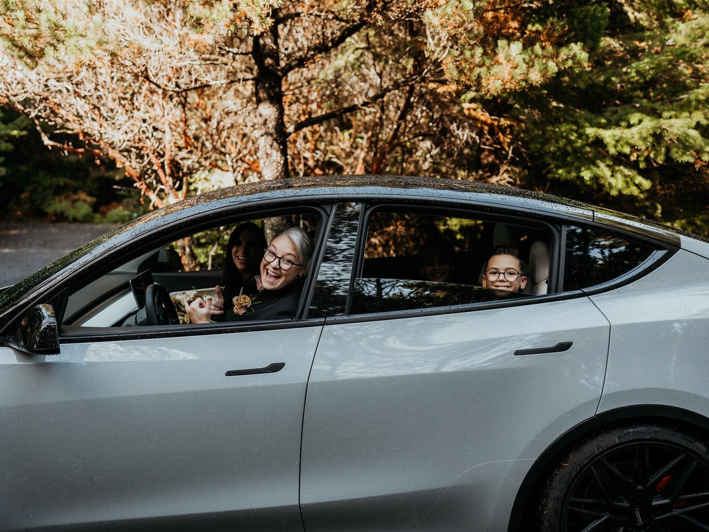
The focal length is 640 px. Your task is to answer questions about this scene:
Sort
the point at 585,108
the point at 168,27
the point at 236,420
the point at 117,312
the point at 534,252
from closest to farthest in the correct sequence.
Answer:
the point at 236,420, the point at 534,252, the point at 117,312, the point at 168,27, the point at 585,108

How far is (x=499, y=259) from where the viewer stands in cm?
291

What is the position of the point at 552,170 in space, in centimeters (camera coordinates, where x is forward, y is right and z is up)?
(745, 229, 111)

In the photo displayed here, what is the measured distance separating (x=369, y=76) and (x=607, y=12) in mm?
2950

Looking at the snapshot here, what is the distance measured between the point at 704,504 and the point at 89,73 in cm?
688

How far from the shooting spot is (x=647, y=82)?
753 cm

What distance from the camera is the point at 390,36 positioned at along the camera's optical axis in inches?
295

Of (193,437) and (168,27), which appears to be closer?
(193,437)

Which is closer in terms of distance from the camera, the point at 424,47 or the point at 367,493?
the point at 367,493

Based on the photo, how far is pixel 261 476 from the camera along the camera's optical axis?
2331mm

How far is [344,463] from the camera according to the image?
2334 millimetres

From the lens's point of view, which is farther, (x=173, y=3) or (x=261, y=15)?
(x=173, y=3)

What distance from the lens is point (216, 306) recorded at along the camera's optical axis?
335 cm

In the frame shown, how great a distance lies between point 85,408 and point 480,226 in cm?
198

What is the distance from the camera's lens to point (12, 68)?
22.1ft

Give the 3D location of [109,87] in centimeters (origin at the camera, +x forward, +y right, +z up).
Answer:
(711, -275, 200)

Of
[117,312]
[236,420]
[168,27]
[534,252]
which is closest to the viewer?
[236,420]

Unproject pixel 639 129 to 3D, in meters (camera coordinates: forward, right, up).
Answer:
(6.67, 2.94, 1.41)

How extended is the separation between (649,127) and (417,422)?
5.51m

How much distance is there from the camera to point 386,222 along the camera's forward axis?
11.3ft

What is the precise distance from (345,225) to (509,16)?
459cm

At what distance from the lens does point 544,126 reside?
7.11m

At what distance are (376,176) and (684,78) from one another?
543 cm
